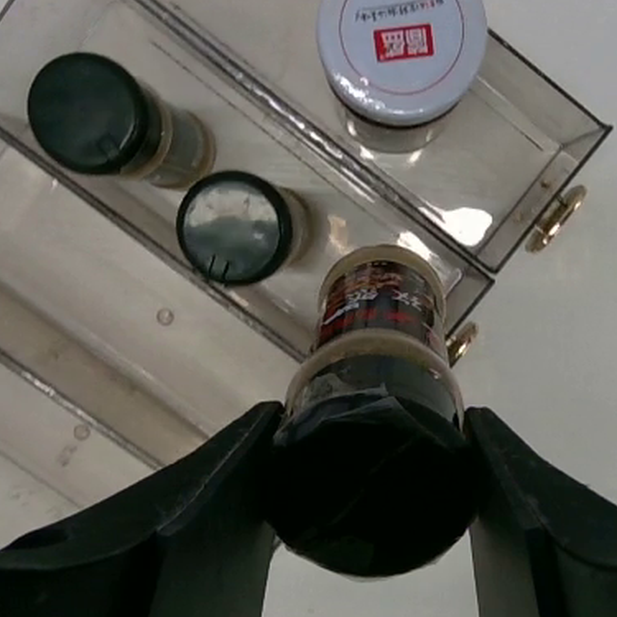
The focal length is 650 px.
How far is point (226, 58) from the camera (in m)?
0.26
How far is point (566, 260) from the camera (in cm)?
33.7
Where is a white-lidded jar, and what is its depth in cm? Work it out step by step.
Pixel: (400, 32)
Edge pixels: (326, 75), (485, 11)
Span in pixels = sqrt((485 - 326)^2 + (75 - 11)^2) = 171 px
Physical span ≈ 6.0 cm
Distance = focal length * physical span / span in pixels = 650 * 6.0 / 171 = 22.8 cm
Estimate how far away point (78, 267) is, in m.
0.33
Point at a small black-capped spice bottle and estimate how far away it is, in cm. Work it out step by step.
Pixel: (97, 119)
Edge pixels: (88, 174), (146, 88)
Span in pixels = sqrt((146 - 88)^2 + (174 - 88)^2) = 104 px
Physical span ≈ 3.6 cm
Distance = focal length * physical span / span in pixels = 650 * 3.6 / 104 = 22.5 cm
